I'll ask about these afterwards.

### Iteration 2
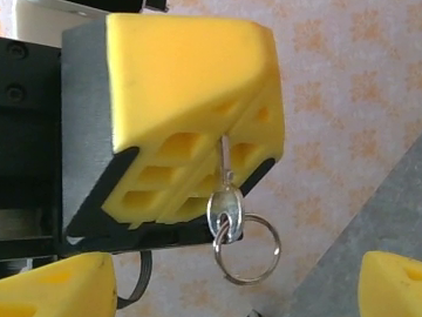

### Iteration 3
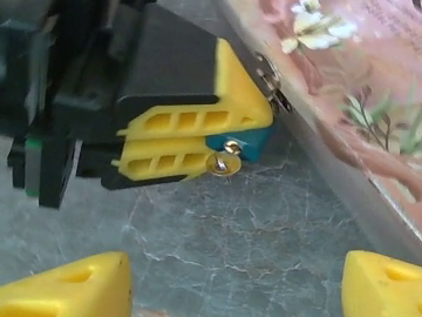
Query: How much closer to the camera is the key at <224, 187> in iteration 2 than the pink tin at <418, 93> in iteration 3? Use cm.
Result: 4.3
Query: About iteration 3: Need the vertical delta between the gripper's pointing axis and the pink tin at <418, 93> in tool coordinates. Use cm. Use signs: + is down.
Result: -0.2
